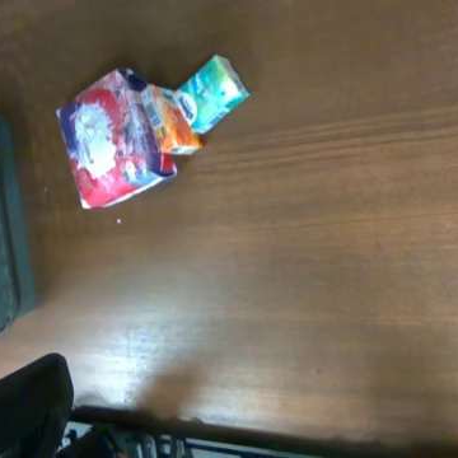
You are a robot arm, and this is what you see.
Input: Looking from the camera, on which side of the tissue packet at [118, 163] would you fail to find the teal packet at [211, 93], right or left?
Output: left
Input: To set a block down between the tissue packet at [118, 163] and the teal packet at [211, 93] in the image, which side of the teal packet at [211, 93] should it go on, left or right?
Output: left
